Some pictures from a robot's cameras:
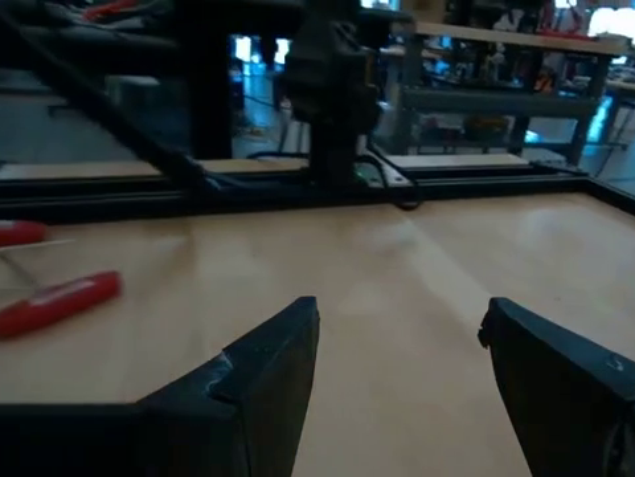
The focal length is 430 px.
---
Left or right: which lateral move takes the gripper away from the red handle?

right

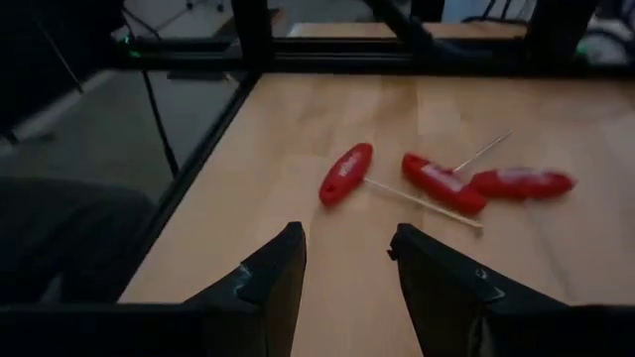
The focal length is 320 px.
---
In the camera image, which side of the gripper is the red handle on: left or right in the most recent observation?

right

